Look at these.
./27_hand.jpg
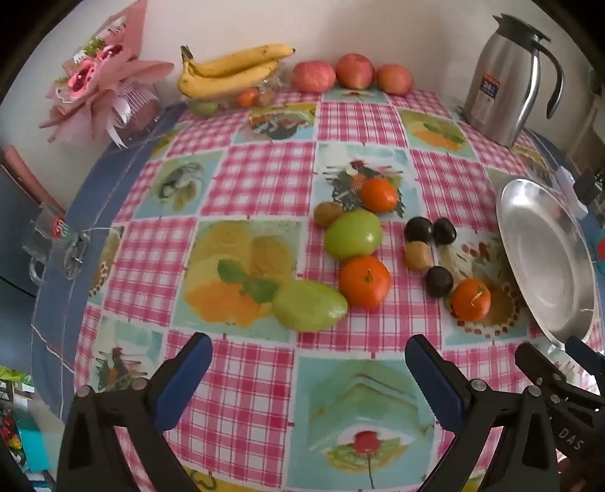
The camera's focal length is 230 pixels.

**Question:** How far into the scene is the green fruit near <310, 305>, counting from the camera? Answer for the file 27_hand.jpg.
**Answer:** 15.6 centimeters

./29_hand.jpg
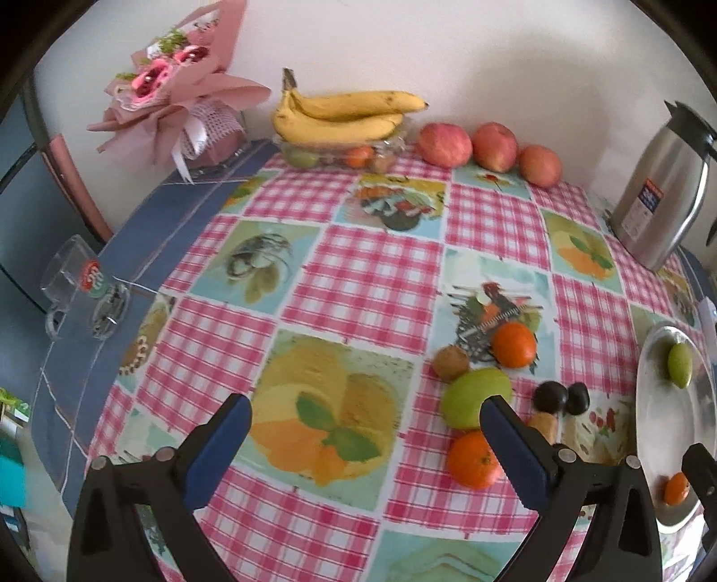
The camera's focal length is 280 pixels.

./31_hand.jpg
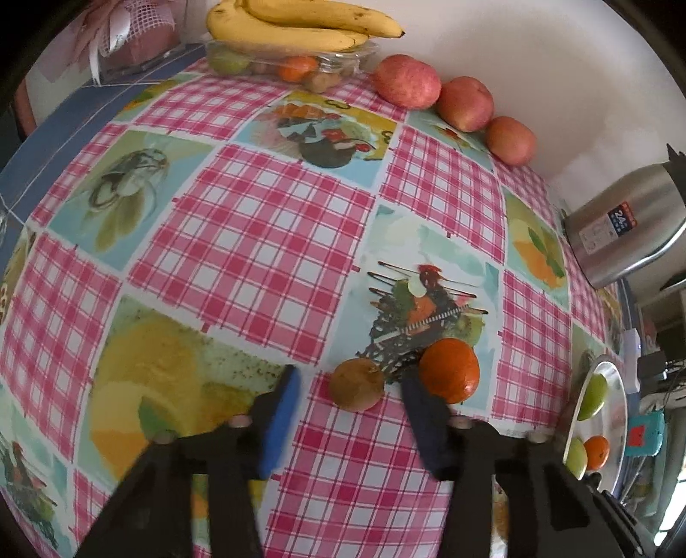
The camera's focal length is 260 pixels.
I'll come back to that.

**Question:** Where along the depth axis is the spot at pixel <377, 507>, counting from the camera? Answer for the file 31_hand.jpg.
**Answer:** 11.4 centimeters

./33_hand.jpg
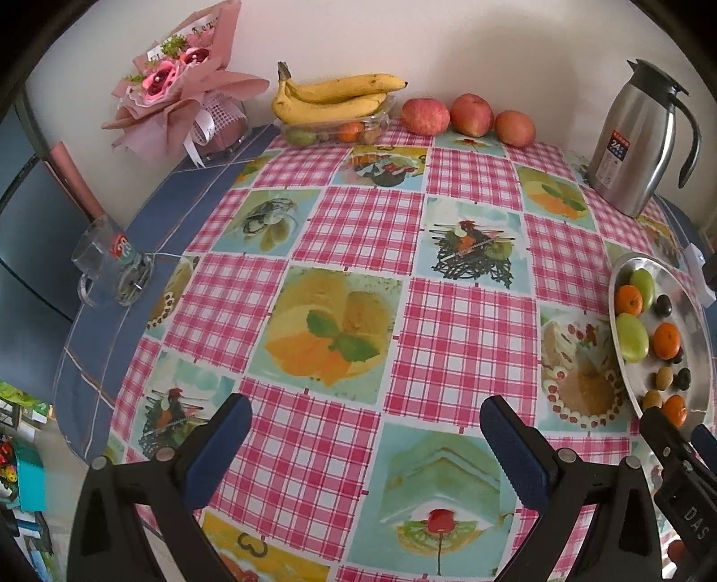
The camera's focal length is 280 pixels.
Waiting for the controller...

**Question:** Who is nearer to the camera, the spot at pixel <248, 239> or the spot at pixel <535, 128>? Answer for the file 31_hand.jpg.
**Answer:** The spot at pixel <248, 239>

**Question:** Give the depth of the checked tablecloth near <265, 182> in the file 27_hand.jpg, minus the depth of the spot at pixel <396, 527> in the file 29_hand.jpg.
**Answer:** 10.9 centimeters

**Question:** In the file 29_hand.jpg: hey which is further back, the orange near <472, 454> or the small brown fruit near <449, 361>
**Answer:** The small brown fruit

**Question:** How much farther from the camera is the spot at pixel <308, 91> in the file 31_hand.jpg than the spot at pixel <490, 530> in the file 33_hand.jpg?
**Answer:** 6.9 centimeters

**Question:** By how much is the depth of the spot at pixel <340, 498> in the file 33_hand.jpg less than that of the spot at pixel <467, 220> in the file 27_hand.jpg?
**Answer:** 4.5 centimeters

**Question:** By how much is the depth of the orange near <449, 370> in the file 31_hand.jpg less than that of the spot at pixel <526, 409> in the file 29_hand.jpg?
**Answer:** 5.5 centimeters

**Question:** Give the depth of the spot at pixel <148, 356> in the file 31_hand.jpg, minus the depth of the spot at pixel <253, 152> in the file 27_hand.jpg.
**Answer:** -16.9 centimeters

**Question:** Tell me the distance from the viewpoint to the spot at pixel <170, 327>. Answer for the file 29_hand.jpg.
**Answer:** 23.0 centimeters

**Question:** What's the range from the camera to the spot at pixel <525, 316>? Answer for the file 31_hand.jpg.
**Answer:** 18.7 centimeters

